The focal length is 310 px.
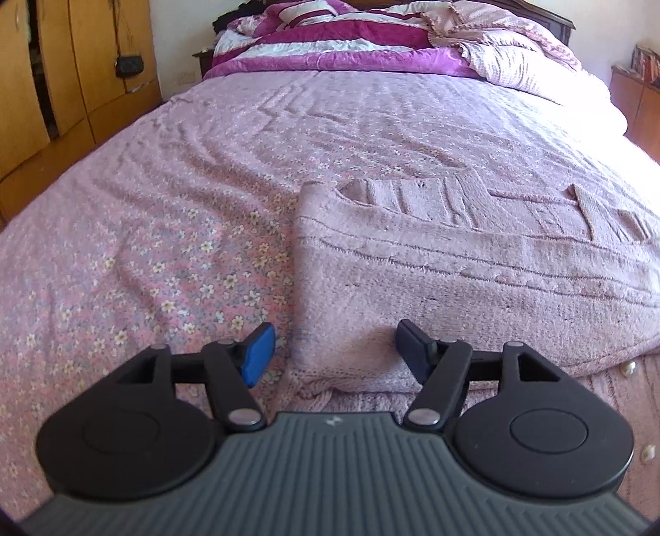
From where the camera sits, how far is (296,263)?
0.194m

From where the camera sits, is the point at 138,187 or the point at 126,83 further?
the point at 126,83

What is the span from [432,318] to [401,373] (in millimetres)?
38

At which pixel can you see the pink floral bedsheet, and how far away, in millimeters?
(165, 248), 230 millimeters

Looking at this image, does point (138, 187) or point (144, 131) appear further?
point (144, 131)

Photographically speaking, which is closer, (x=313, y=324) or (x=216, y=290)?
(x=313, y=324)

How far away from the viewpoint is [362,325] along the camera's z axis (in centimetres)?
15.7

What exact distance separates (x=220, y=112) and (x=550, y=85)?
119.5 cm

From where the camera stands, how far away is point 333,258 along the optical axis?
0.629ft

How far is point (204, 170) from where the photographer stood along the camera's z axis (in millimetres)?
345

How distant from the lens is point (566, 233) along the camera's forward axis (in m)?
0.237

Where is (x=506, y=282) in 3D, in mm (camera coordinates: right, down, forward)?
(113, 19, 179)

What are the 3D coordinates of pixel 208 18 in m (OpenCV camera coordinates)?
(-0.899, -1.684, 1.564)

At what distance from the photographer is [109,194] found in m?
0.310

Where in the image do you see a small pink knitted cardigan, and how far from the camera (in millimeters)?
(474,268), 190 millimeters

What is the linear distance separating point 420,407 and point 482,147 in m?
0.421

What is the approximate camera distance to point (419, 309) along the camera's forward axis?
0.166 metres

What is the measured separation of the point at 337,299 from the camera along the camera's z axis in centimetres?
16.8

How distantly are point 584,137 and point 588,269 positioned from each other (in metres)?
0.697
